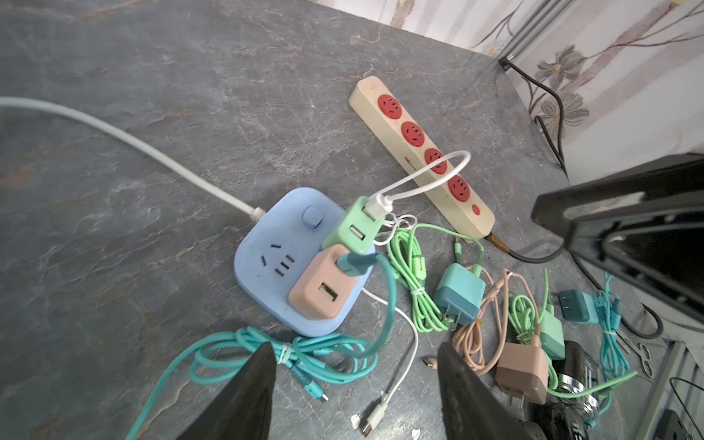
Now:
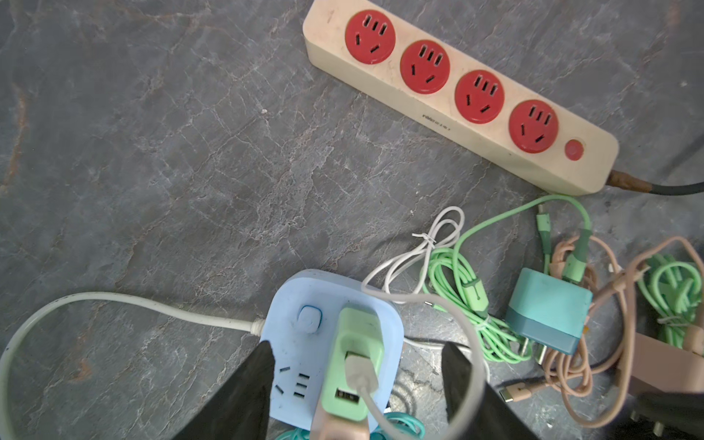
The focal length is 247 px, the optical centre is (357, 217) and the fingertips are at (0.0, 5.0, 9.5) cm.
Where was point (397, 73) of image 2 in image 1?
[399, 127]
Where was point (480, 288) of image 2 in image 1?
[423, 262]
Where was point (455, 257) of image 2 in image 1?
[412, 235]
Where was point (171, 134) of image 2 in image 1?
[244, 78]
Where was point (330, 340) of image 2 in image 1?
[325, 237]
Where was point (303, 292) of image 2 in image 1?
[313, 197]
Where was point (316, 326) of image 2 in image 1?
[316, 223]
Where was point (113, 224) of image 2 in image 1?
[159, 94]
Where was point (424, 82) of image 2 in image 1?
[411, 138]
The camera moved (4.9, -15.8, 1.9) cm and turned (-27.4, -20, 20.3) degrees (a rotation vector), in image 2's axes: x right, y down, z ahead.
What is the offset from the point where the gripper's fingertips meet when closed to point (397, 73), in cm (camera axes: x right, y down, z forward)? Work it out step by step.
Same point in image 1: (399, 127)
Lens distortion: small
With the camera's turn undone = (399, 127) rotated by (27.4, 20, -20.3) degrees = (453, -118)
Shift in y = -118 - 73 = -191 px
Pixels from centre = -118 - 217 = -335 px
Depth = (focal length * move down - pixels from centre * move ahead) / shift = (247 * (-15.8) - (-335) * 1.9) / (-191) = (-3902.6 - (-636.5)) / (-191) = -3266.1 / (-191) = 17.1 cm
Right of the camera ~ 2.8 cm
Down from the camera ~ -9.4 cm
Offset = (right, down, depth) - fingertips = (2.8, -9.4, 17.1) - (0.0, 5.0, 9.5) = (2.8, -14.4, 7.6) cm
Would the fingertips close on that exact spot? no
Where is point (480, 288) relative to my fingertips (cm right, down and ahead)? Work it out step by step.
Same point in image 1: (423, 262)
Lens distortion: small
With the camera's turn undone = (423, 262) rotated by (27.4, 20, -20.3) degrees = (528, 88)
Shift in y = 88 - 288 = -200 px
Pixels from centre = 88 - 217 = -129 px
Depth = (focal length * move down - pixels from centre * move ahead) / shift = (247 * (-15.8) - (-129) * 1.9) / (-200) = (-3902.6 - (-245.1)) / (-200) = -3657.5 / (-200) = 18.3 cm
Right of the camera ~ 9.1 cm
Down from the camera ~ 4.9 cm
Offset = (right, down, depth) - fingertips = (9.1, 4.9, 18.3) - (0.0, 5.0, 9.5) = (9.1, -0.1, 8.8) cm
Would the fingertips close on that exact spot? no
